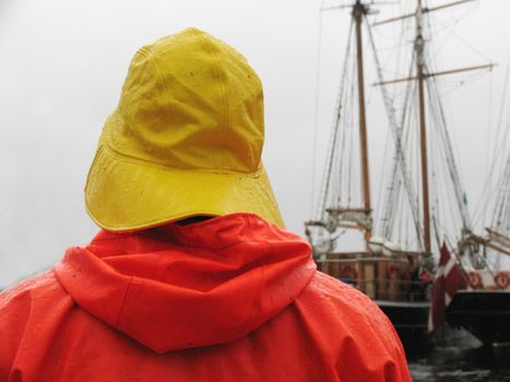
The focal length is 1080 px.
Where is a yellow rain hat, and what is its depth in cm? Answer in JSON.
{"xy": [181, 138], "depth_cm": 150.7}
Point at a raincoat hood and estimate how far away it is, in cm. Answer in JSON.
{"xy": [188, 281], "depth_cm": 146.5}
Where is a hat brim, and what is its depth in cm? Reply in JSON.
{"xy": [170, 193], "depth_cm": 150.9}
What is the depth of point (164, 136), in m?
1.52
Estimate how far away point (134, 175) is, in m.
1.53
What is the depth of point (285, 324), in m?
1.54
